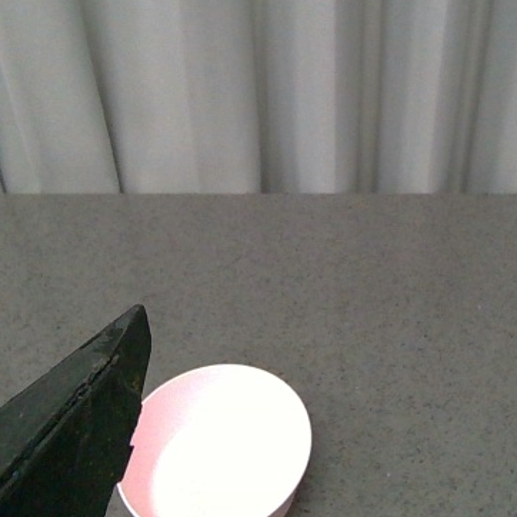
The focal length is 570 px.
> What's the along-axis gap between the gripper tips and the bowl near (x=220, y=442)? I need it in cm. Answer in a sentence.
The approach-axis offset between the TCP and the bowl near (x=220, y=442) is 18.6 cm.
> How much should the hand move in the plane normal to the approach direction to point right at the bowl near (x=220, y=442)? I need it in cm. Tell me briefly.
Move 8.3 cm left and 28.8 cm down.
